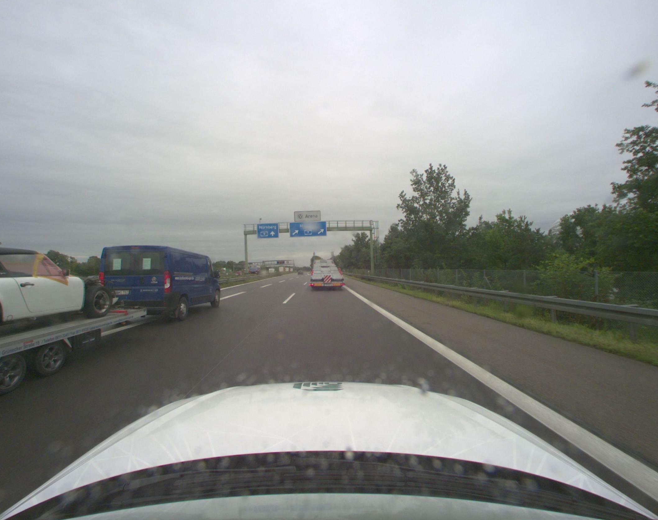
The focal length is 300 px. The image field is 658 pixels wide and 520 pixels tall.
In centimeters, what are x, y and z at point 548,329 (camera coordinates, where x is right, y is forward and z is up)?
(500, 714, -159)

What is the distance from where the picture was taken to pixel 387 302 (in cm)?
1368

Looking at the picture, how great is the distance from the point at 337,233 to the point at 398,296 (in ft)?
92.3

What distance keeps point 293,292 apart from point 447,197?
20074 millimetres

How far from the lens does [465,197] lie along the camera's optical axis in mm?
28248

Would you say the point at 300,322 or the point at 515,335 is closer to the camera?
the point at 515,335

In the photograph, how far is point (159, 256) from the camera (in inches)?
304

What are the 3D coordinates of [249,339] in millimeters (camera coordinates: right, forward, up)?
(-1736, 6401, -1713)

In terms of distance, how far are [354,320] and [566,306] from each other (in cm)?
516

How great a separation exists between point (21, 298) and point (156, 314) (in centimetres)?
350

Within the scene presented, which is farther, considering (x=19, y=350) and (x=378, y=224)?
(x=378, y=224)

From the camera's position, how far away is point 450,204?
30460mm

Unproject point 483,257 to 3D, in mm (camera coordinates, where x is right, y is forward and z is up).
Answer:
(13857, 27951, 207)

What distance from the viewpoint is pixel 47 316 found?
4.40m

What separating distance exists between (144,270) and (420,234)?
24787 millimetres

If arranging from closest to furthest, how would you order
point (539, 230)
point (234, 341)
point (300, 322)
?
point (234, 341) < point (300, 322) < point (539, 230)

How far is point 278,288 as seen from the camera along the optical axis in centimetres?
2477

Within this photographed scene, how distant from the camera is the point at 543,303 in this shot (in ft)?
26.8

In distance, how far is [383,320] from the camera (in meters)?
8.73

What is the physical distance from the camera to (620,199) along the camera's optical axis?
15210 millimetres

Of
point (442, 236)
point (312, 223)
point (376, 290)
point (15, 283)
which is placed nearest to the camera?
point (15, 283)

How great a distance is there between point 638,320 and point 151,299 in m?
10.1

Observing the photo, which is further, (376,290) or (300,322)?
(376,290)
